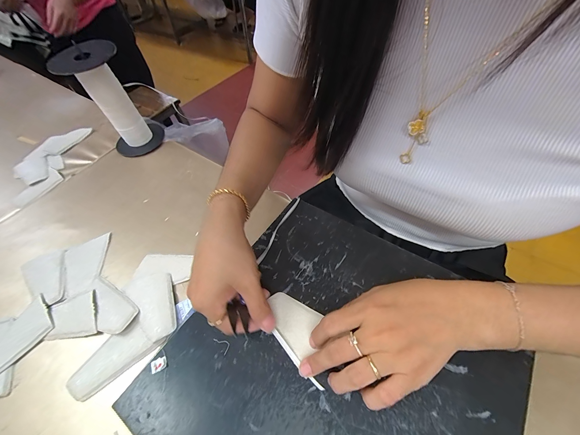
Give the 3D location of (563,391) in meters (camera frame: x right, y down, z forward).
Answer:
(0.254, 0.162, 0.240)

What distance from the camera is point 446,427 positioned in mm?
215

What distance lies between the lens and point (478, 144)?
7.23 inches

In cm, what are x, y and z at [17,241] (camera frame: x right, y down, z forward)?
(-42.2, 3.7, 40.0)

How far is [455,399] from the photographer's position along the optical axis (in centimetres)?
22.6

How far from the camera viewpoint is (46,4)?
0.83 meters

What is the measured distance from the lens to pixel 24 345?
0.982 ft

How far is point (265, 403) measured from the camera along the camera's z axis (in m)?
0.23

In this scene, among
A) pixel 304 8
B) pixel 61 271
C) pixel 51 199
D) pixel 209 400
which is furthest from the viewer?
pixel 51 199

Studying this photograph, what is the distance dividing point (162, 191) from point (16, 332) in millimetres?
251

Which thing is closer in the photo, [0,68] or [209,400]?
[209,400]

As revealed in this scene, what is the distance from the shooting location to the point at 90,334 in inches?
11.88

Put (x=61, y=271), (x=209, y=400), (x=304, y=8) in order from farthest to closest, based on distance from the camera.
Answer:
(x=61, y=271) > (x=209, y=400) > (x=304, y=8)

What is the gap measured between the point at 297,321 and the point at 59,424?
252 mm

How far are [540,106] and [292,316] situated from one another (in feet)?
0.84

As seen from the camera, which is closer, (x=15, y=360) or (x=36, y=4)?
(x=15, y=360)

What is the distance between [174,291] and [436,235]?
0.33 meters

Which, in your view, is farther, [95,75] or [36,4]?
[36,4]

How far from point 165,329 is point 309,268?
0.578ft

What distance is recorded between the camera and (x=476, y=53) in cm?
15.6

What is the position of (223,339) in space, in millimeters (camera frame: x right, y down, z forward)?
(-69, 126, 268)

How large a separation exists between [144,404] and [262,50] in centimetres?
36.6

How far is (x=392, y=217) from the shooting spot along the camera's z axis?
0.32m
